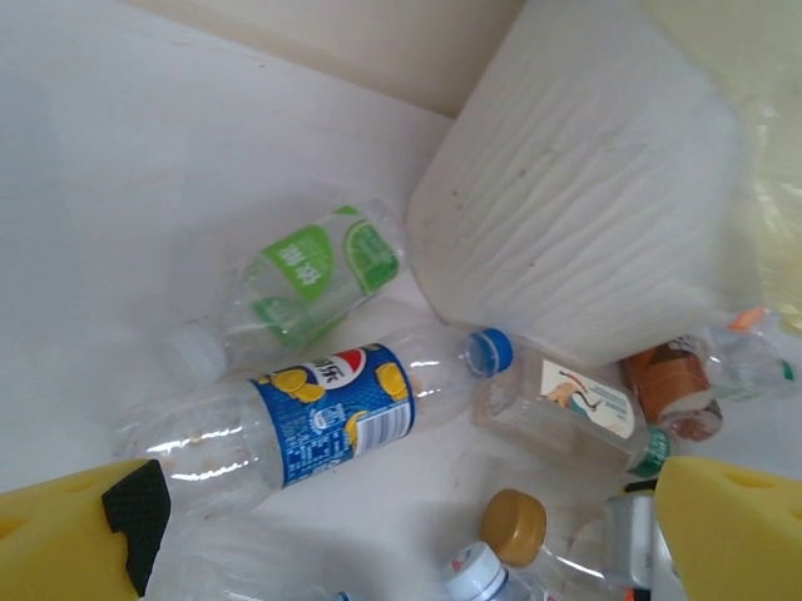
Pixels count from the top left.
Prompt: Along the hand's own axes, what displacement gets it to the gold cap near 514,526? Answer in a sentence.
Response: For the tool tip to get to the gold cap near 514,526, move it 6.2cm right, 16.7cm down and 12.8cm forward.

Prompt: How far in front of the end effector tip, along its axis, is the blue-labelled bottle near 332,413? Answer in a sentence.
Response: Projected onto the approach axis, the distance from the fingertips to the blue-labelled bottle near 332,413 comes to 12.0cm.

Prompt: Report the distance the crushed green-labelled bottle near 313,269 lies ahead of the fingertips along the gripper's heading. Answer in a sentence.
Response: Moving straight along its axis, the tool tip reaches the level of the crushed green-labelled bottle near 313,269 after 18.2cm.

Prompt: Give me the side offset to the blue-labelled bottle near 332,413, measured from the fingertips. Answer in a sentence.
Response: The arm's lateral step to align the jaws with the blue-labelled bottle near 332,413 is 3.5cm left.

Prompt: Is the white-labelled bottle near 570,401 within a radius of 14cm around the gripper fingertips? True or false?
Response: False.

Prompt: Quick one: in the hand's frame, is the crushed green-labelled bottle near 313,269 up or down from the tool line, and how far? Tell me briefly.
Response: The gripper should go 3.1cm down.

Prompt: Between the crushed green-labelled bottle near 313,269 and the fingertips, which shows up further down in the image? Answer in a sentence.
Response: The fingertips are further down in the image.

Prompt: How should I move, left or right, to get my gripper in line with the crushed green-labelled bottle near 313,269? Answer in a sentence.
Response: To reach the crushed green-labelled bottle near 313,269, the hand has to go left.

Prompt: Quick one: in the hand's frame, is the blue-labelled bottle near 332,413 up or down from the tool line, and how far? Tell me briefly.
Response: The gripper should go 7.9cm down.

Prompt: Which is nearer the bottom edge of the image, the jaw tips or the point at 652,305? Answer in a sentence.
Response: The jaw tips are closer to the bottom edge than the point at 652,305.

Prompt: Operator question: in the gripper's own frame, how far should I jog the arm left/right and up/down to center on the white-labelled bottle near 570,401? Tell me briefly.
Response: Go 10.3cm right and 11.9cm down.

